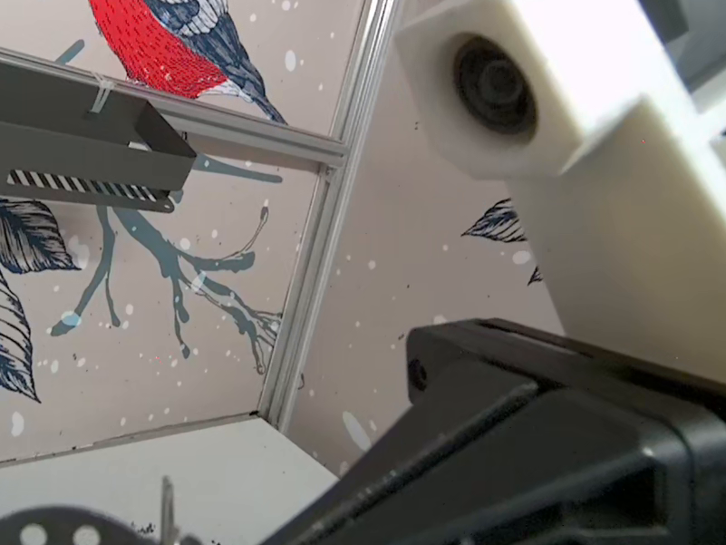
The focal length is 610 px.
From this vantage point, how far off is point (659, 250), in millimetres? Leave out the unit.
129
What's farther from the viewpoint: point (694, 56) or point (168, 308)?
point (168, 308)
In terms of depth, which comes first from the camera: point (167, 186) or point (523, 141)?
point (523, 141)
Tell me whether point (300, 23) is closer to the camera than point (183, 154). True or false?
False.
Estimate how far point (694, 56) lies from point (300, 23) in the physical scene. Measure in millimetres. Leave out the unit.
801
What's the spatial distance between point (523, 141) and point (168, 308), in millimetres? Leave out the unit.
767
